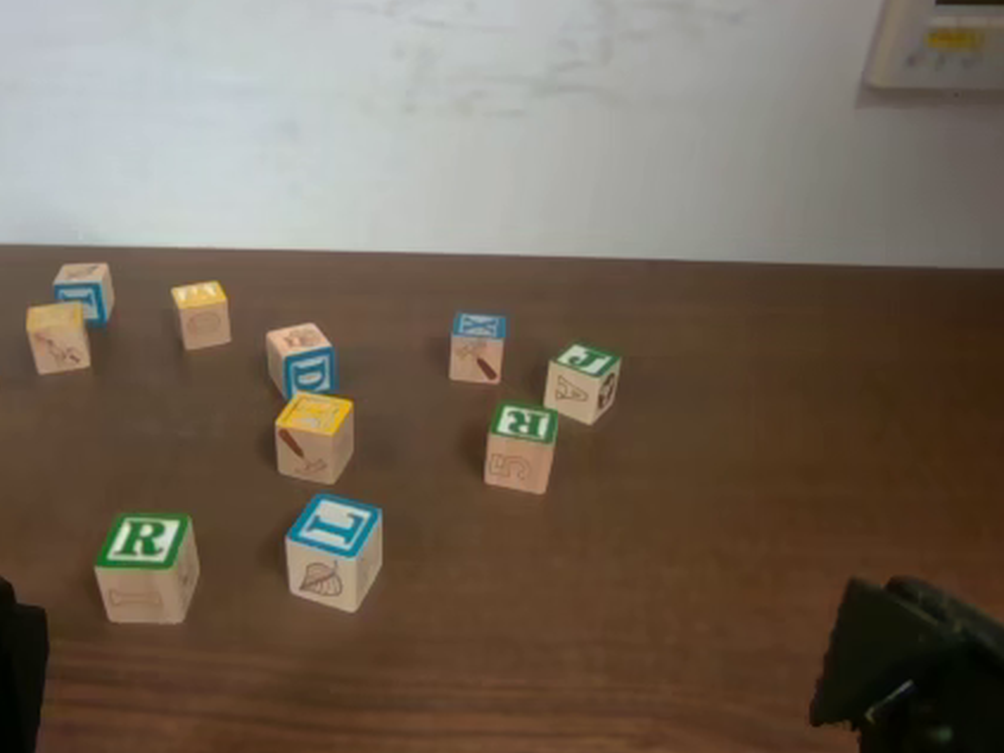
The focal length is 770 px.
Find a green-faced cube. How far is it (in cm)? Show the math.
Position in the image: (150, 561)
Opposite edges: (147, 514), (147, 621)
Size in the image = 621 - 514 = 107 px
True size ≈ 4.2 cm
Depth = focal length × true size / size in the image = 770 × 4.2 / 107 = 30.2 cm
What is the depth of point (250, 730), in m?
0.27
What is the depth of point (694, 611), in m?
0.32
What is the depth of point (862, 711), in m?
0.08
